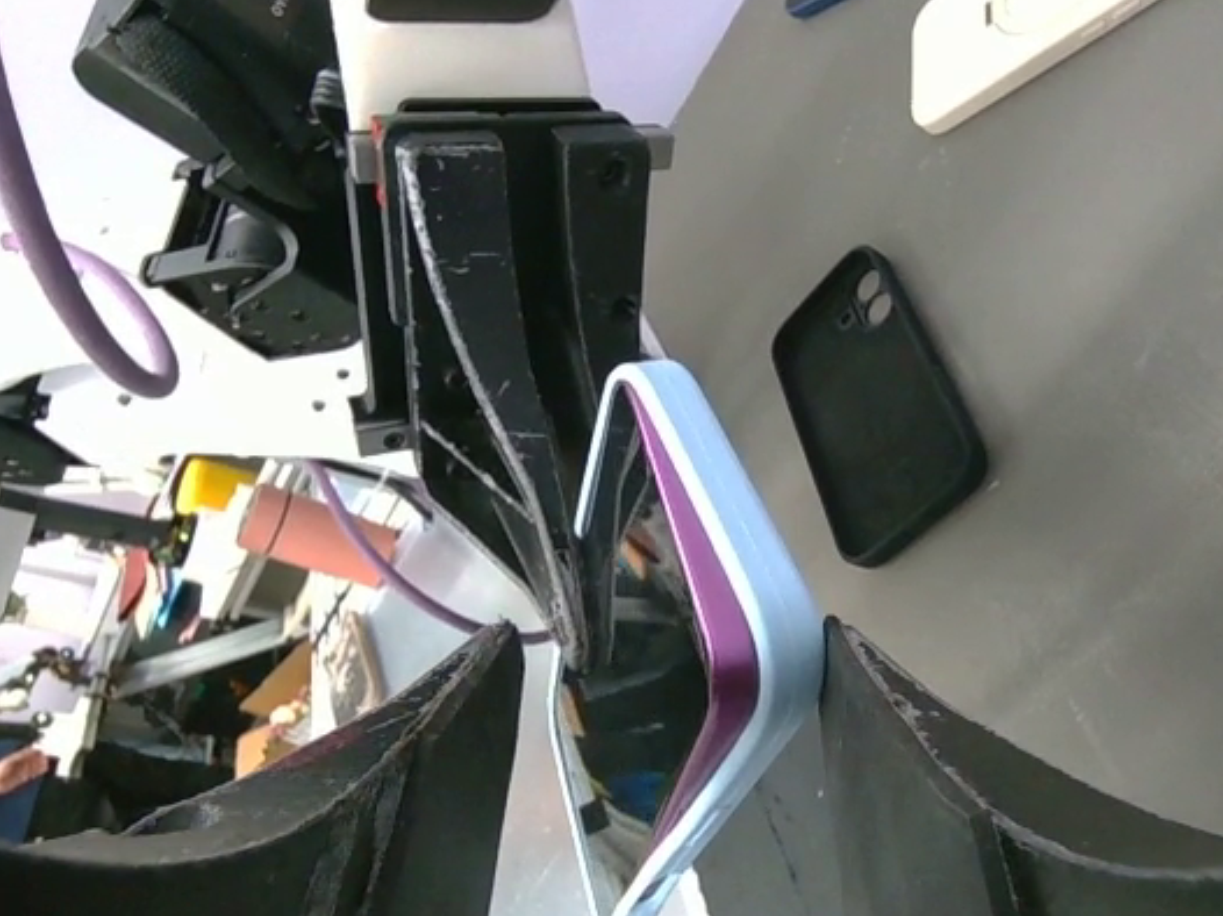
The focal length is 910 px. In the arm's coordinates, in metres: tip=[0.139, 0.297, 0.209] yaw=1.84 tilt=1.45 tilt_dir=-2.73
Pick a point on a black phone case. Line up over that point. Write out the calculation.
Black phone case: pixel (891, 442)
Where the gripper would land: (1211, 802)
Gap right in the picture ≈ -0.086 m
Gap up in the picture ≈ 0.165 m
Picture right, in the arm's axes = (cos(yaw), sin(yaw)) = (cos(1.84), sin(1.84)) = (-0.266, 0.964)
Picture up, in the arm's axes = (-sin(yaw), cos(yaw)) = (-0.964, -0.266)
Move = gap right × picture right + gap up × picture up = -0.086 × (-0.266, 0.964) + 0.165 × (-0.964, -0.266) = (-0.136, -0.127) m
Target = tip + move = (0.139, 0.297) + (-0.136, -0.127) = (0.003, 0.170) m
Distance to move = √((-0.136)² + (-0.127)²) = 0.186 m
Already lined up (within 0.02 m)? 0.186 ≥ 0.02, so no
